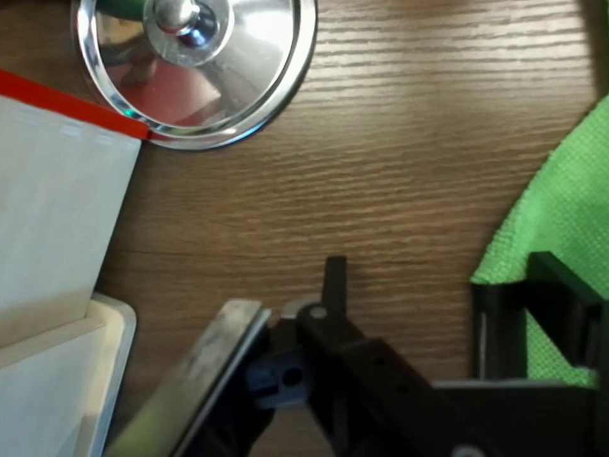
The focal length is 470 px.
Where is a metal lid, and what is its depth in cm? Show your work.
Position in the image: (195, 62)
Edge pixels: (89, 74), (303, 74)
Size in pixels = 303 - 89 = 214 px
Physical size: about 8.8 cm
Depth = focal length * physical size / size in pixels = 470 * 8.8 / 214 = 19.3 cm
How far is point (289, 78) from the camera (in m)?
0.178
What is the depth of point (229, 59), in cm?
18.0
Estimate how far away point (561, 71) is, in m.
0.166
